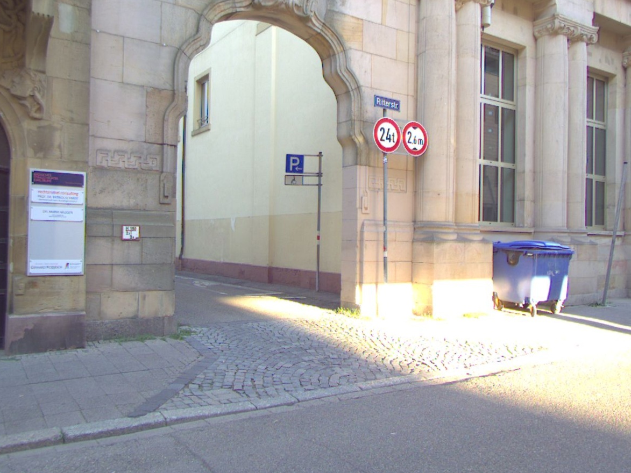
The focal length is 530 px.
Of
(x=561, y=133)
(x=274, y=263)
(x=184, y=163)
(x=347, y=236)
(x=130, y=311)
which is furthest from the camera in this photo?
(x=184, y=163)

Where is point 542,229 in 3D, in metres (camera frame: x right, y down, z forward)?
(4.81, -0.14, 12.02)

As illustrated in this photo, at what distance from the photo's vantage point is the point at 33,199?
19.0 ft

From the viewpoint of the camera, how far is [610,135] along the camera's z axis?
14.4m

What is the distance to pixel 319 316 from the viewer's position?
8.79 meters

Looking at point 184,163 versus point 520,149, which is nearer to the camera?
point 520,149

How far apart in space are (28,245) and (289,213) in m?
7.86

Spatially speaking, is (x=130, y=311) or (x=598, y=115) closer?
(x=130, y=311)

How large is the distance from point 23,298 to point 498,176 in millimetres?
10468

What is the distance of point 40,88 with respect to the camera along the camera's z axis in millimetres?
5819

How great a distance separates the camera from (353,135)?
9301mm

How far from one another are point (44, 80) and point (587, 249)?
454 inches

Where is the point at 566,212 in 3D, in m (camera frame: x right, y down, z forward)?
(5.50, -0.53, 12.45)

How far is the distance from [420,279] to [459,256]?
0.89m

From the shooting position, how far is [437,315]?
9478 mm

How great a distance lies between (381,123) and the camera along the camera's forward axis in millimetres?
9263

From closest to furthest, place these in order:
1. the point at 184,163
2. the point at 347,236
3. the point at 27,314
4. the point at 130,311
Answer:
1. the point at 27,314
2. the point at 130,311
3. the point at 347,236
4. the point at 184,163

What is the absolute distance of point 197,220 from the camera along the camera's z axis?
694 inches

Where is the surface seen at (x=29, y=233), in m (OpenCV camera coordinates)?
(-3.30, -0.04, 5.79)

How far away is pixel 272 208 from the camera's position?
1377 cm

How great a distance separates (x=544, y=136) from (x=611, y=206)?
6.50ft

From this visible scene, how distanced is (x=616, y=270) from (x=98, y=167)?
12.8 m

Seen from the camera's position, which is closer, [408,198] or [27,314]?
[27,314]
